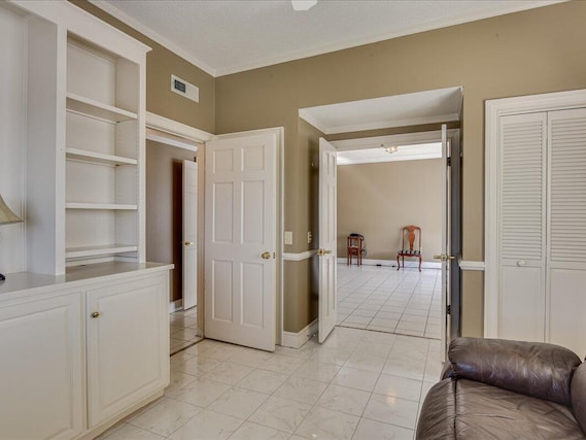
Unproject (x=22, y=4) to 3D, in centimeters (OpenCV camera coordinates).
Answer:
(-144, -115, 175)

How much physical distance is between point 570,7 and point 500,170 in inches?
47.8

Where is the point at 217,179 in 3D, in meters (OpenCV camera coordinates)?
(-0.78, -0.42, 3.39)

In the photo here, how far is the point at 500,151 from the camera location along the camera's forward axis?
96.7 inches

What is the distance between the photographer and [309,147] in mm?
3553

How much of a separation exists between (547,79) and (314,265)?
2.62m

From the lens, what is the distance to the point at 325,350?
3.21 metres

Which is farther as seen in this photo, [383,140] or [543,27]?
[383,140]

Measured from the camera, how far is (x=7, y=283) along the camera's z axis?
1636 mm

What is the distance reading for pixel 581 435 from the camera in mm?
1170

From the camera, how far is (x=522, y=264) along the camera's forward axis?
2398 mm

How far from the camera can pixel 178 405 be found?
2.25 metres

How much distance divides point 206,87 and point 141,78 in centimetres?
119

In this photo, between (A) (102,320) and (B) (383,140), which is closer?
(A) (102,320)

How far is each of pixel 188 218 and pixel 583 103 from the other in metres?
4.20

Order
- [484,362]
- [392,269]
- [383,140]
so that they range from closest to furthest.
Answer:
[484,362] < [383,140] < [392,269]

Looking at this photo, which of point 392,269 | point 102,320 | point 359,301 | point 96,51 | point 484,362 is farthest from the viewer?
point 392,269

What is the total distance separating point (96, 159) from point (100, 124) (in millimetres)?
300

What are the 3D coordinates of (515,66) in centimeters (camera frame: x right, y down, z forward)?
(169, -117, 241)

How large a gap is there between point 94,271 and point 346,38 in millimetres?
2737

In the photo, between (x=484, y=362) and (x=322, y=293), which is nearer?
(x=484, y=362)

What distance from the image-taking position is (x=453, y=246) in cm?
355

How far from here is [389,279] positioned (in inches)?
265
